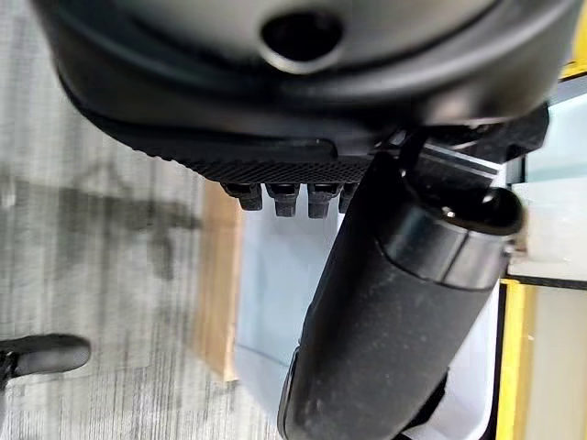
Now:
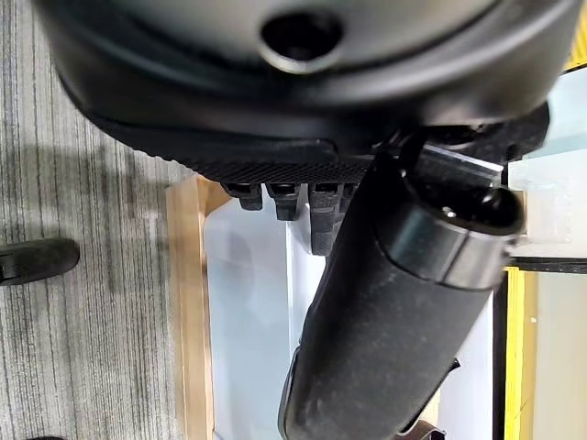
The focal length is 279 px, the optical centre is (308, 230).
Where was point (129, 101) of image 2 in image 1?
on the gripper
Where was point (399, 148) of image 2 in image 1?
on the gripper
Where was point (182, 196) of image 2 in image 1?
hidden
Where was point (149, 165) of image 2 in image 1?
hidden
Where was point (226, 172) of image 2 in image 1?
on the gripper
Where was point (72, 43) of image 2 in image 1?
on the gripper
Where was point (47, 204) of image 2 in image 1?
hidden
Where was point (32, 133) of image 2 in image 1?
hidden
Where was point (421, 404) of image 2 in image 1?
on the gripper
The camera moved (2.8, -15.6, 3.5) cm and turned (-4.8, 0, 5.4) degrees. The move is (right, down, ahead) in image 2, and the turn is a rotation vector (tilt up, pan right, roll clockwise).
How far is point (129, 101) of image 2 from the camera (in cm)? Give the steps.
In image 1: it moves with the camera, so can't triangulate
Depth by eye ~ 5.5 cm
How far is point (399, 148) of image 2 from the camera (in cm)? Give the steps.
In image 1: it moves with the camera, so can't triangulate
Depth by eye ~ 6.5 cm
